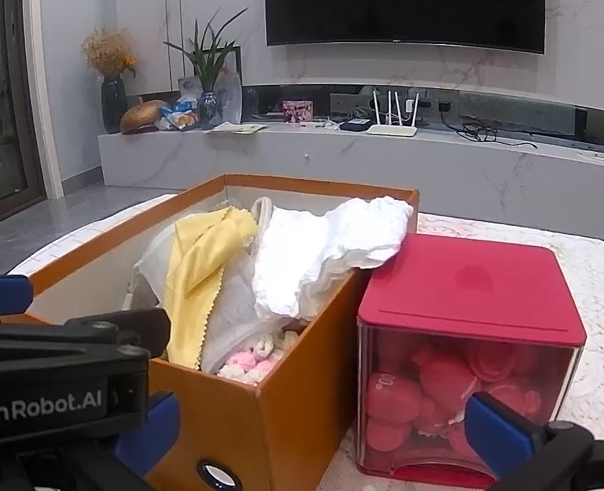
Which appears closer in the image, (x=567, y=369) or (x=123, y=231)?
(x=567, y=369)

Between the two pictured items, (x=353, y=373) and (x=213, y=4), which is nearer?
(x=353, y=373)

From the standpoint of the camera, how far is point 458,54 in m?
1.74

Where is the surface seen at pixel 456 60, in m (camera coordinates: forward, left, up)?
(1.756, -0.626, 0.778)

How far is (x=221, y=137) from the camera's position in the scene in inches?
81.19

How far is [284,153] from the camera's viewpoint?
1.97m

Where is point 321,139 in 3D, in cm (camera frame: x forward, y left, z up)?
(187.7, -7.7, 43.2)

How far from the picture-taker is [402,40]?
5.673ft

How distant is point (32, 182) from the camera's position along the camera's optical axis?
2343mm

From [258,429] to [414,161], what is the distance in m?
1.69

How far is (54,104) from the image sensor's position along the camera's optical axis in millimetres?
2288

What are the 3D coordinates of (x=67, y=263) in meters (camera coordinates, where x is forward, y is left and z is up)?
(0.304, 0.168, -0.010)

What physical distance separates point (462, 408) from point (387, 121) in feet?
5.97

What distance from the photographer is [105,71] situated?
2.28m

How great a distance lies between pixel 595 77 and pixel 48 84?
2681mm

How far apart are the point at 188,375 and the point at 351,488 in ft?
0.44

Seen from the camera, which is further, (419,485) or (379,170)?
(379,170)

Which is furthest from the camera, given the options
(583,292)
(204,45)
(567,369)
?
(204,45)

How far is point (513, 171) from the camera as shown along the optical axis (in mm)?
1602

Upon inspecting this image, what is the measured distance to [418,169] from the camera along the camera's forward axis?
1.76 metres

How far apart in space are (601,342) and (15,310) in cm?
43.2

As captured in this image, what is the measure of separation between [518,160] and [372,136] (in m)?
0.57

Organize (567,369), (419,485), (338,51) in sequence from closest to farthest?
(567,369) → (419,485) → (338,51)
